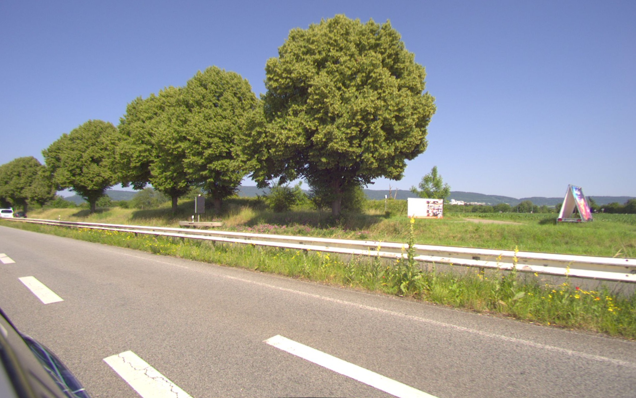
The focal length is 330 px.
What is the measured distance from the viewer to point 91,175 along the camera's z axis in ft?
190

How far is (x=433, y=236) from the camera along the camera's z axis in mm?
19807

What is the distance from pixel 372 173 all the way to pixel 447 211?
844 inches

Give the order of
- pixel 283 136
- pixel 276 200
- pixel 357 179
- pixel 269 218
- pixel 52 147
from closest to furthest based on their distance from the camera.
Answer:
pixel 283 136 < pixel 357 179 < pixel 269 218 < pixel 276 200 < pixel 52 147

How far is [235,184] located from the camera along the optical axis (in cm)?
3287

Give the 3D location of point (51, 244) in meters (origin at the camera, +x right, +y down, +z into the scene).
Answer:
(-11.33, 1.96, 14.31)

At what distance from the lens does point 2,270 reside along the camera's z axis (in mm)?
8061

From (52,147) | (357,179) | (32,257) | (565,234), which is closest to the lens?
(32,257)

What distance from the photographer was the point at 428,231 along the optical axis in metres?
21.2

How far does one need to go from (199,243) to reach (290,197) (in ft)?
97.9

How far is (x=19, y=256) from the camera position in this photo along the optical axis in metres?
10.6

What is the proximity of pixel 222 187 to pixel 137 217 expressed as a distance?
21.5m

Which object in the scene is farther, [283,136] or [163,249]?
[283,136]

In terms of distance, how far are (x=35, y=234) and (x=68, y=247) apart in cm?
1080

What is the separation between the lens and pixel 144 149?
36.7 m

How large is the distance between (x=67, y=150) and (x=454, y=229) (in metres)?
62.4

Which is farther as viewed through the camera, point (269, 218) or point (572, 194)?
point (269, 218)

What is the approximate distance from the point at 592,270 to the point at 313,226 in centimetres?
2245

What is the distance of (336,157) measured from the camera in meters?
24.8

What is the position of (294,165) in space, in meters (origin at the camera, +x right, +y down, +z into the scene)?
(-1.45, -2.39, 25.28)

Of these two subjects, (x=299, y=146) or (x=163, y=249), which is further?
(x=299, y=146)

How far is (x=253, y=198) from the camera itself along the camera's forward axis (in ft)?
179

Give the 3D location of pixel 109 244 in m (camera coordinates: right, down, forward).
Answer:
(-8.40, 1.87, 13.63)
